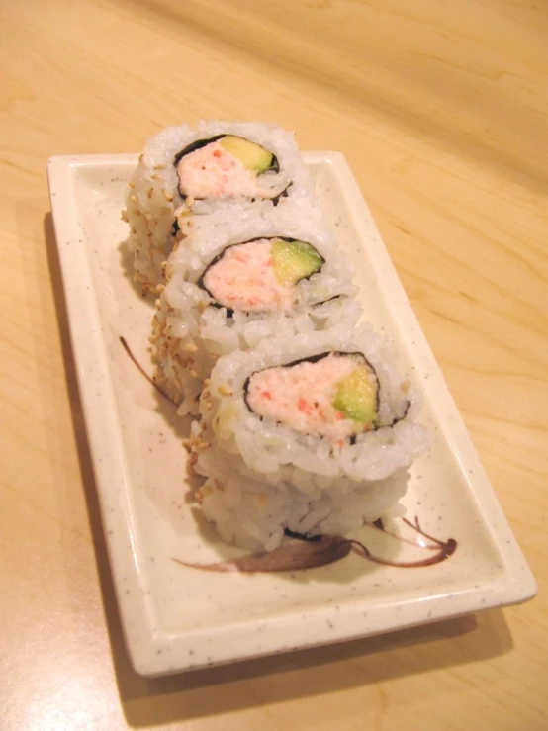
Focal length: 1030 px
Straight-line distance, the avocado slice at (358,396) to the sushi roll at (306,435)? Give it in centimeters.

1.7

Straight-line distance, point (267,208) to the white rectangular plate at (160,489)? Give it in centimeters.

8.6

Straight-line distance, point (175,291) to point (227,170)? Give it in centimeters.

5.1

What's the distance to the white rectangular plate at (160,489) from the camera position? Give it in centimeters.

25.7

Out of point (227,170) and the sushi roll at (306,435), which one is the farther away?

point (227,170)

What's the distance to the avocado slice at (358,396) from the camera position? Give it in centimeters.

25.1

